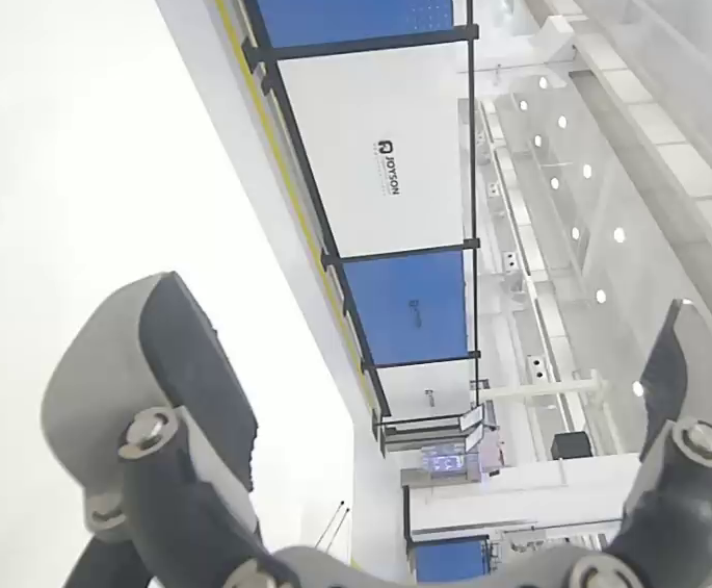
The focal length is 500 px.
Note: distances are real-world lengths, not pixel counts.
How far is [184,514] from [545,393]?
5446mm

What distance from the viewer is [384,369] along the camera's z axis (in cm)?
396.0

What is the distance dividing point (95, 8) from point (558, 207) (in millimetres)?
6273

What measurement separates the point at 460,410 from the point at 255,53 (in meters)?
3.506

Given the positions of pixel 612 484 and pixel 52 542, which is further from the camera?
pixel 612 484

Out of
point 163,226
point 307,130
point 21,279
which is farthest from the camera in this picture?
point 307,130

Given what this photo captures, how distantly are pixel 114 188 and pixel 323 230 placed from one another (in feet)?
8.232

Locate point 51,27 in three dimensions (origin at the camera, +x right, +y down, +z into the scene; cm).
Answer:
(-17.7, -15.7, 29.8)

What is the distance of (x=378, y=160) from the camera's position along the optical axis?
7.960ft

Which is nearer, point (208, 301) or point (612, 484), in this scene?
point (208, 301)

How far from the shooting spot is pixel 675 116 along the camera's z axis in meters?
3.976

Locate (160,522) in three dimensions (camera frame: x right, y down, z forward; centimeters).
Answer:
(-2.8, 3.3, 7.5)

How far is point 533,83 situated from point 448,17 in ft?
15.352

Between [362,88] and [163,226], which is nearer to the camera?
[163,226]

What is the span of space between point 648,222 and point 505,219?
183.7cm

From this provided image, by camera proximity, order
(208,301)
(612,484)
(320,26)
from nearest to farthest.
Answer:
(208,301), (320,26), (612,484)

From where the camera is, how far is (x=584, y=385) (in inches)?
193.37

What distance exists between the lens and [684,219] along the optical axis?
12.846 feet

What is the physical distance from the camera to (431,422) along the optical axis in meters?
4.460

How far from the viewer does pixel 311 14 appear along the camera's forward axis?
6.590 feet

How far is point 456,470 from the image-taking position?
436.2 centimetres

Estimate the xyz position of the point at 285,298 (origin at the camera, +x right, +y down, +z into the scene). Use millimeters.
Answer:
(-94, 5, 677)

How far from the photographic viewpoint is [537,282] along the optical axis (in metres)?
5.649
